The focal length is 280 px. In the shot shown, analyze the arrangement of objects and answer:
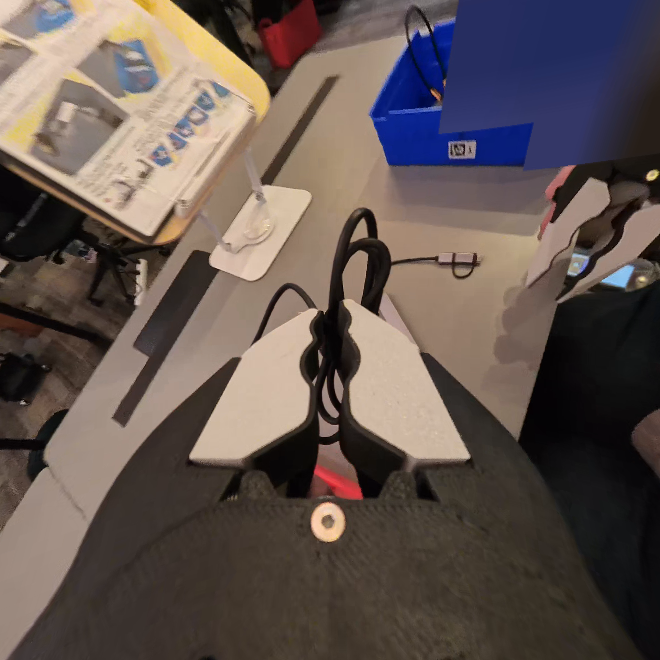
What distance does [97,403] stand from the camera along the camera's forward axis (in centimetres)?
56.9

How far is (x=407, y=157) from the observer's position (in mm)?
494

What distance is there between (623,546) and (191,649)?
387 millimetres

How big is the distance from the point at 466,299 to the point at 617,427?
0.722 ft

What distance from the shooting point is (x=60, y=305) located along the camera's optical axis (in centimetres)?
218.7

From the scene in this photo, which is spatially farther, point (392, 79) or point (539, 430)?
point (392, 79)

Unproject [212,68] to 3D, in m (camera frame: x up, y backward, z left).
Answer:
(0.410, -0.434, 0.185)

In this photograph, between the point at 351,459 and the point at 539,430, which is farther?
the point at 539,430

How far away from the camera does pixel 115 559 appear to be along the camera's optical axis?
0.05 m

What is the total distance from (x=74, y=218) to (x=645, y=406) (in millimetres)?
2121

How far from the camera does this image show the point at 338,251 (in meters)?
0.12

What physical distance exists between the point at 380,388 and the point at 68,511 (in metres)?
0.70

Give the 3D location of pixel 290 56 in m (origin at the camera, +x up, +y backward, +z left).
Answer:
(2.264, -2.295, 0.329)

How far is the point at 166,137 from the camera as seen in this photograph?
0.41m

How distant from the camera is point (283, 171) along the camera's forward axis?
0.64 meters

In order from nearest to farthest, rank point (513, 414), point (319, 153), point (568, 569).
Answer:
point (568, 569) < point (513, 414) < point (319, 153)

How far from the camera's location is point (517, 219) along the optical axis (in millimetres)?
395

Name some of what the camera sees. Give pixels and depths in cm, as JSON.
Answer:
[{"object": "silver hub", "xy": [394, 314], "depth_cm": 39.9}, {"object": "blue bin", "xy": [428, 139], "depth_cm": 44.2}, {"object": "grey table", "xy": [428, 200], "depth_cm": 46.4}, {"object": "silver double plug", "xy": [460, 257], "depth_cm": 39.6}]
